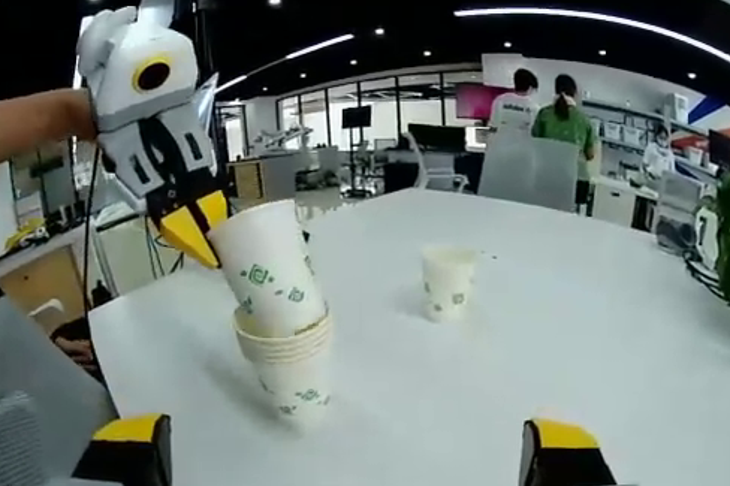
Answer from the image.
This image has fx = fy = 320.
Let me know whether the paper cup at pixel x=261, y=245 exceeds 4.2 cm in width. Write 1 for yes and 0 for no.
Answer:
1
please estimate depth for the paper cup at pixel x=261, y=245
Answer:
18.9 cm.
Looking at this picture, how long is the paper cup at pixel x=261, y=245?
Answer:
8.6 cm.
